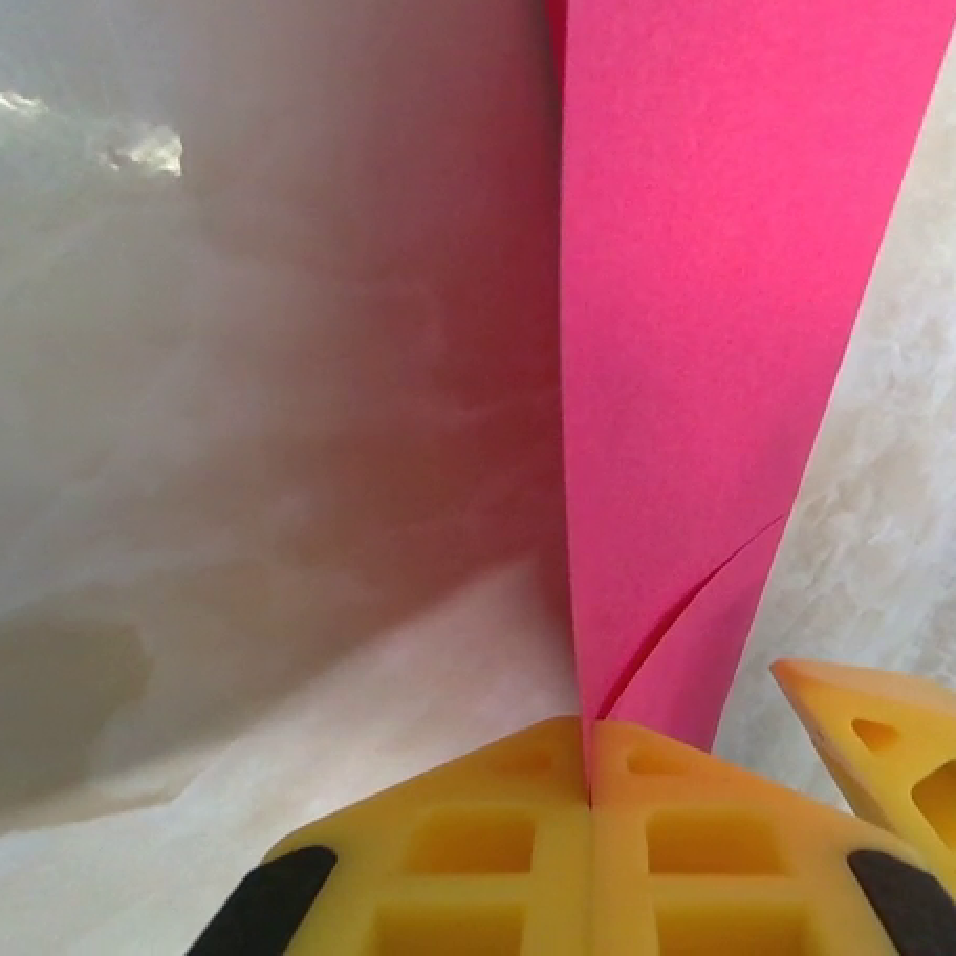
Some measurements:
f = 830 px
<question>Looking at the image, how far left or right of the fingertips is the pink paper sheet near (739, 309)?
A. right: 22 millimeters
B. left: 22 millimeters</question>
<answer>A. right: 22 millimeters</answer>
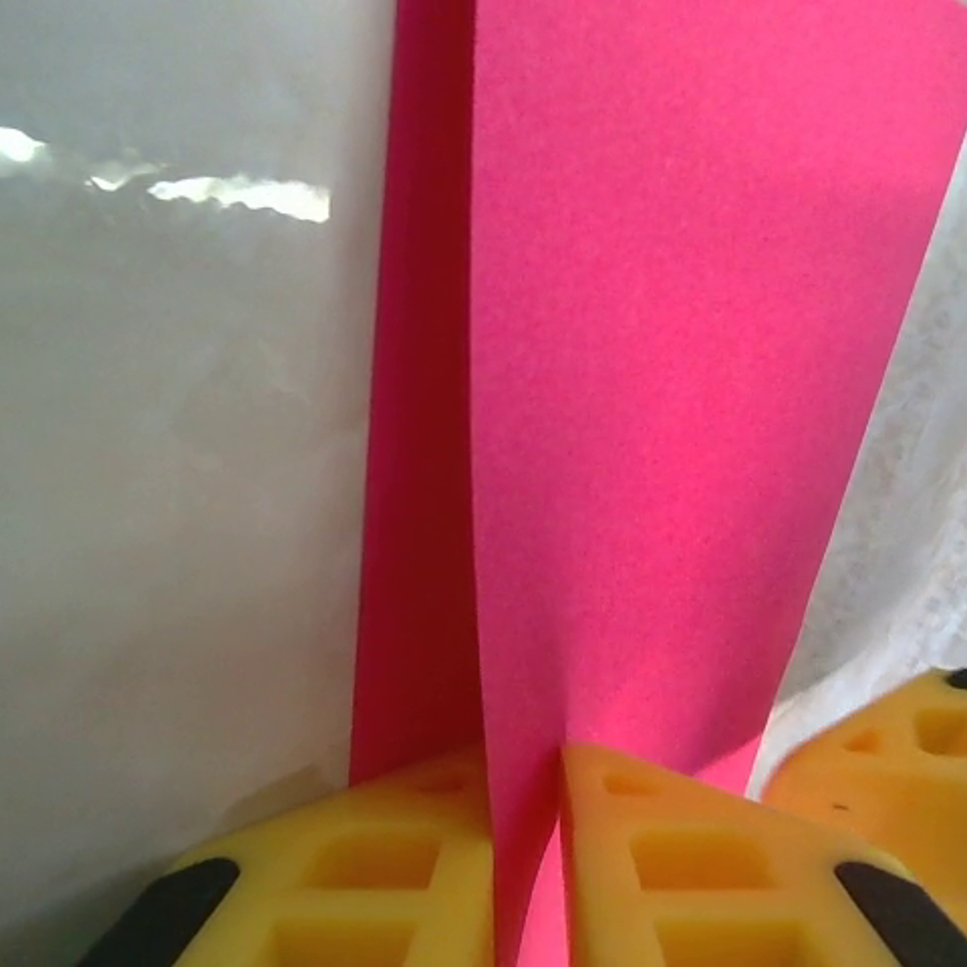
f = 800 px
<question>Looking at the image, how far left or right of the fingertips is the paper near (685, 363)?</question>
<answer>Right: 16 millimeters.</answer>
